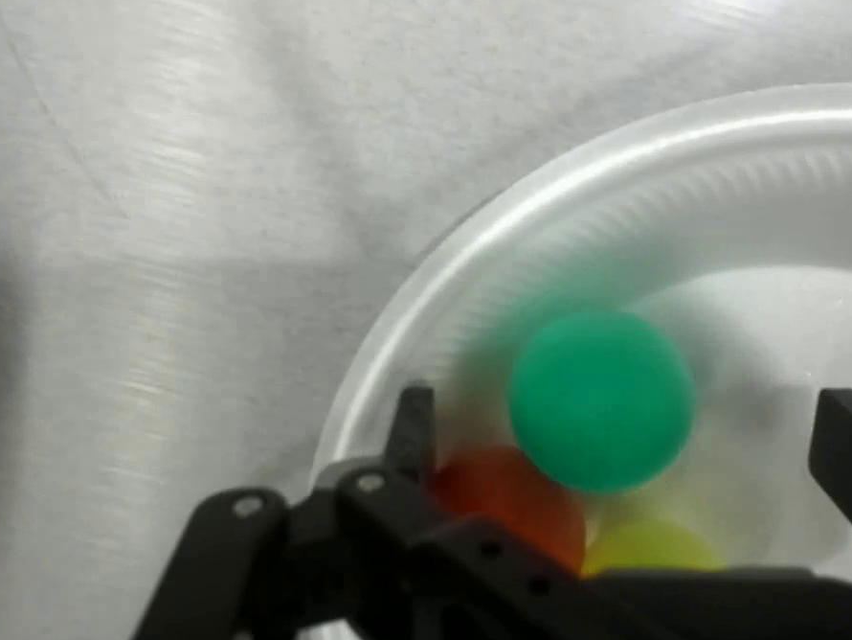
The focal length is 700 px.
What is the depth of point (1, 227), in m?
0.171
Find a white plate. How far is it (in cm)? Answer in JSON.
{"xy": [840, 227], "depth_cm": 15.4}
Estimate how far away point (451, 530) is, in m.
0.096
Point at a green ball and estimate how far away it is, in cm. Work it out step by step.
Pixel: (602, 385)
Edge pixels: (508, 401), (694, 401)
Span in the image = 694 − 508 = 186 px
Physical span ≈ 3.9 cm
Depth = focal length × physical span ÷ span in the image = 700 × 3.9 ÷ 186 = 14.7 cm
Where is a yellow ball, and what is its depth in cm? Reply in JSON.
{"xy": [640, 543], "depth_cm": 17.5}
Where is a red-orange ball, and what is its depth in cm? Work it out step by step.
Pixel: (487, 484)
Edge pixels: (448, 463), (585, 529)
Span in the image = √((585 − 448)² + (529 − 463)²) = 152 px
Physical span ≈ 3.3 cm
Depth = focal length × physical span ÷ span in the image = 700 × 3.3 ÷ 152 = 15.2 cm
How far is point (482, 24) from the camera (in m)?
0.158
